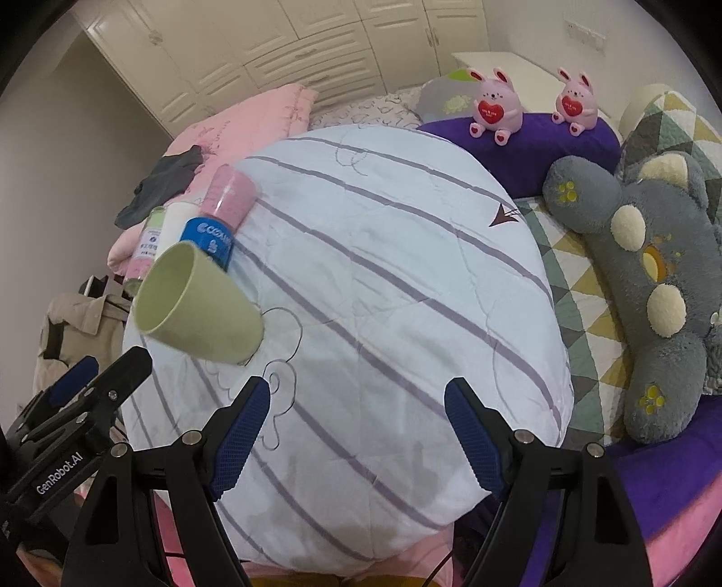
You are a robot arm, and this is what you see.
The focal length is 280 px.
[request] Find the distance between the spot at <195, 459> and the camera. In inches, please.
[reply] 2.4 inches.
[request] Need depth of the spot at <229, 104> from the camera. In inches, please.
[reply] 55.2 inches.
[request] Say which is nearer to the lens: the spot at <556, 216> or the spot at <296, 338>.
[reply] The spot at <296, 338>.
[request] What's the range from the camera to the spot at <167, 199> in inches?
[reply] 31.6 inches.
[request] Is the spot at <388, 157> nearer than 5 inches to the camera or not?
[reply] No.
